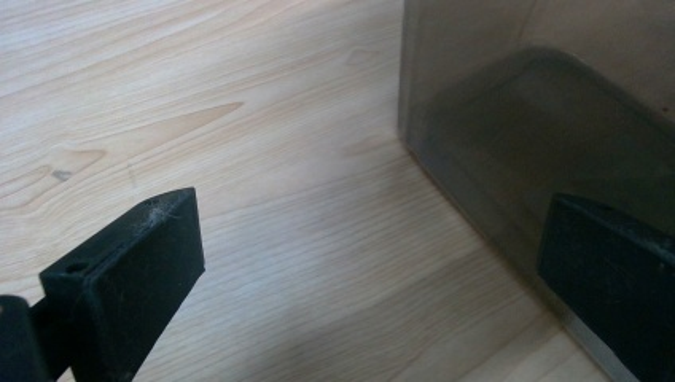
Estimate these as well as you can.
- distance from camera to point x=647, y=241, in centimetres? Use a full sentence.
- The range from the camera to point x=647, y=241 is 6.5 centimetres.
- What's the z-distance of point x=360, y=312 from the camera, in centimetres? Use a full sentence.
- The range from the camera to point x=360, y=312 is 13.5 centimetres.
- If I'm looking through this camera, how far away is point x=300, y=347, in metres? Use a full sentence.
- Relative to the camera, point x=300, y=347 sits at a depth of 0.130 metres.
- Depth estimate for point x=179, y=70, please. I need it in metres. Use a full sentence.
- Measured from the camera, point x=179, y=70 is 0.198 metres away.
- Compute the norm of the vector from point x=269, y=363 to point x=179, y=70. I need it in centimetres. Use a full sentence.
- Point x=269, y=363 and point x=179, y=70 sit about 16.5 centimetres from each other.
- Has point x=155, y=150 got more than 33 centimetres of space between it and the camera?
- Nope
